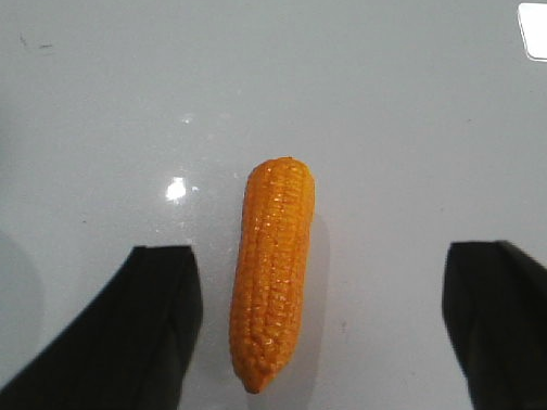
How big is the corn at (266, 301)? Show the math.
True size ≈ 13.4 cm
Edge pixels: (257, 391), (283, 157)
Size in the image = √((283 − 257)² + (391 − 157)²) = 235 px
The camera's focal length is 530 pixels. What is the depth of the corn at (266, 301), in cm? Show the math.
Distance from the camera = focal length × true size / size in the image = 530 × 13.4 / 235 = 30.2 cm
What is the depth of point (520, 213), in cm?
36.7
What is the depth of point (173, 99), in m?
0.421
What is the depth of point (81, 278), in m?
0.334
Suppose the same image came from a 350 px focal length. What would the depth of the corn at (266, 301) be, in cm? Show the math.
Distance from the camera = focal length × true size / size in the image = 350 × 13.4 / 235 = 20.0 cm
